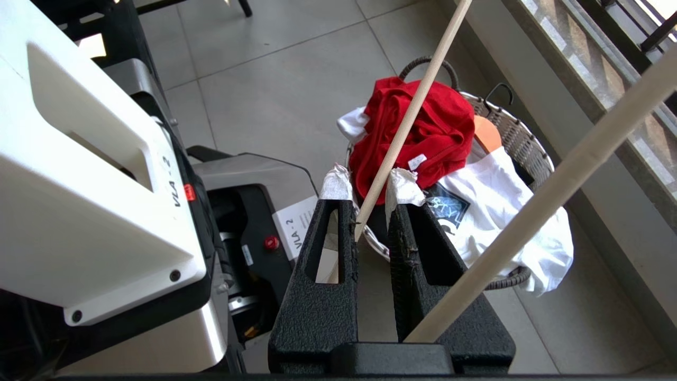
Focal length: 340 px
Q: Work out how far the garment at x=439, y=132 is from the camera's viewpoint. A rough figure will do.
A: Roughly 56 centimeters.
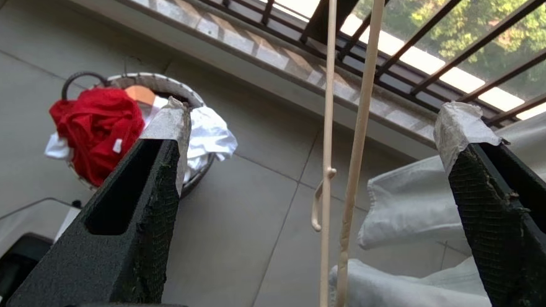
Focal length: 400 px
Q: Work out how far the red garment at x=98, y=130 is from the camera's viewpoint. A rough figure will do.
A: Roughly 96 centimeters.
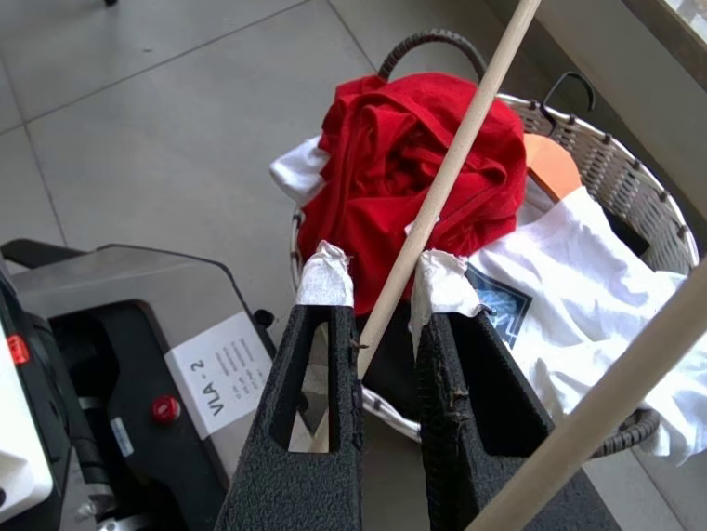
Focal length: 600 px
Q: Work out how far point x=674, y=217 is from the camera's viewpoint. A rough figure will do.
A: Roughly 55 centimeters.
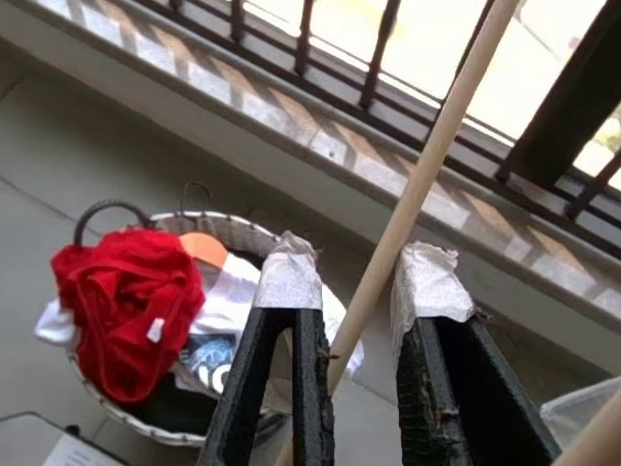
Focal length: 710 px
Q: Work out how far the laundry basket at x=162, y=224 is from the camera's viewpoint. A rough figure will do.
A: Roughly 110 centimeters.
